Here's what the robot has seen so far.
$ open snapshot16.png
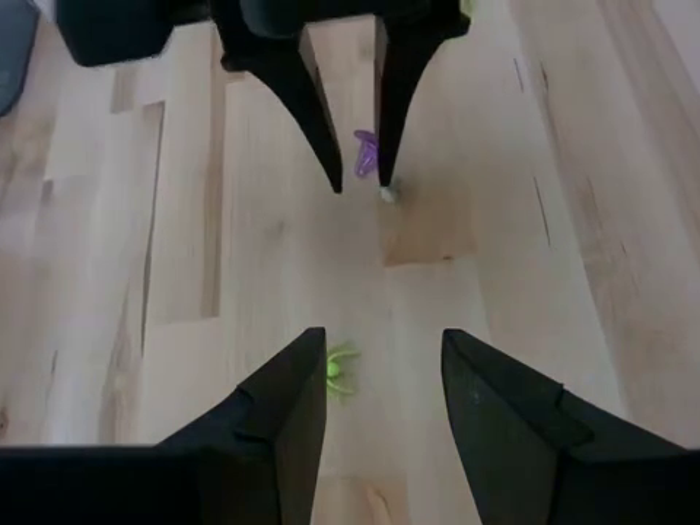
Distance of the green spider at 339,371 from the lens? Roughly 21.8cm from the viewpoint.
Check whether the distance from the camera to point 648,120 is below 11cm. no
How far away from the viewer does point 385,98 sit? Close to 18.9cm.
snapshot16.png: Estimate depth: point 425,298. 22.2cm.
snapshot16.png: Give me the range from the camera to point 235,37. About 16.5cm.
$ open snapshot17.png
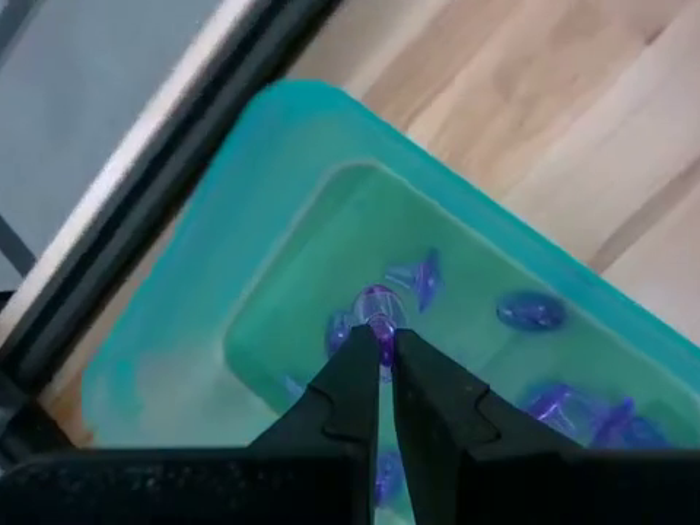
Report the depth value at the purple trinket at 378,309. It's 18.6cm away.
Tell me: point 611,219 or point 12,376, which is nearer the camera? Point 611,219 is closer.
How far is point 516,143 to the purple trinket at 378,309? It comes to 8.1cm.
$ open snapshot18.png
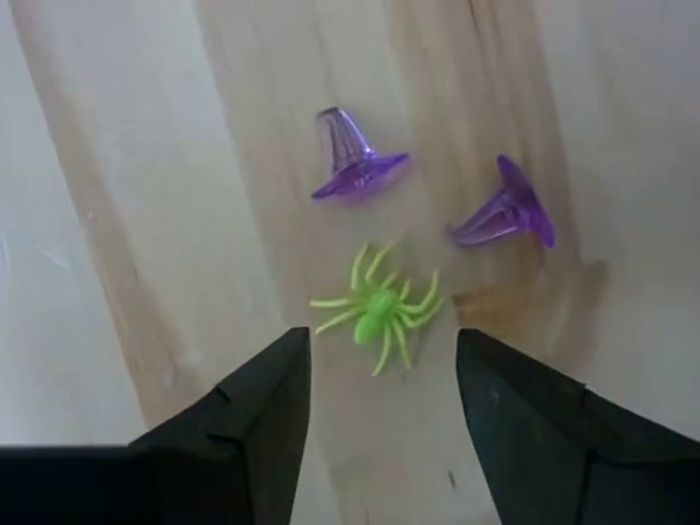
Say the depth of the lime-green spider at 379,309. It's roughly 12.1cm from the lens.
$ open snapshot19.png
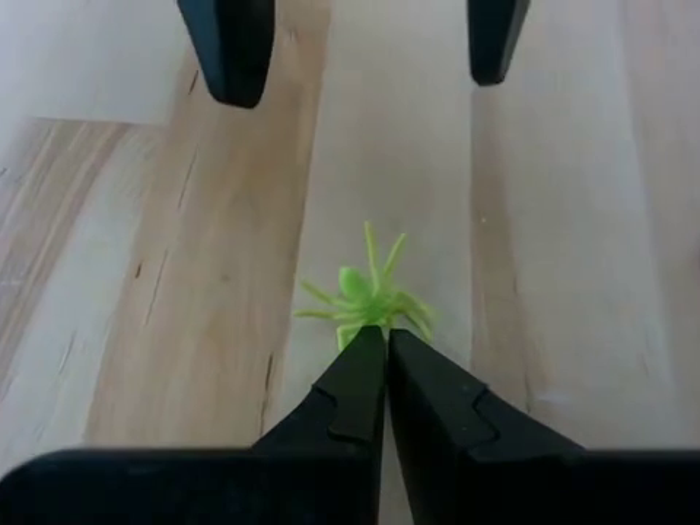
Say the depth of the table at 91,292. 11.4cm from the camera.
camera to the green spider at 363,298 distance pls 11.2cm or so.
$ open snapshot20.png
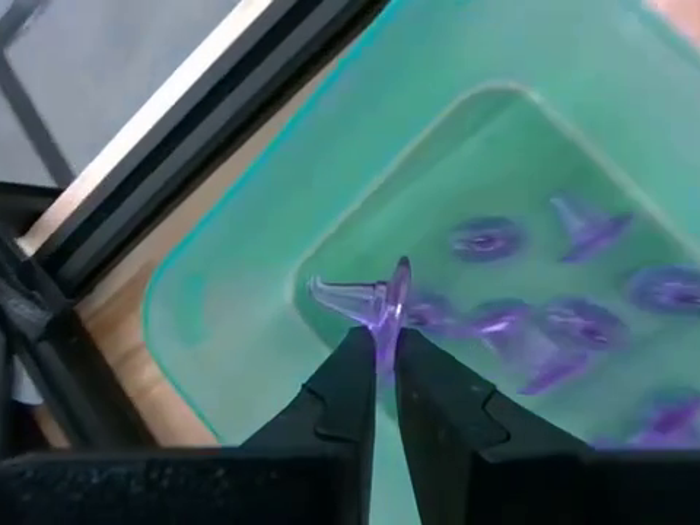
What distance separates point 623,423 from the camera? That's 14.7cm.
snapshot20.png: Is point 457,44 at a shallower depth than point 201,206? yes
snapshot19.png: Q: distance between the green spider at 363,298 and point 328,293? About 0.8cm.
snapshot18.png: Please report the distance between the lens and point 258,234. Point 258,234 sits about 12.1cm away.
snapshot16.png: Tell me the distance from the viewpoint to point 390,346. 21.7cm, roughly.
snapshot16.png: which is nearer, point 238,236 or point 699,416 Point 699,416.
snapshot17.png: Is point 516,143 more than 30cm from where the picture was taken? no
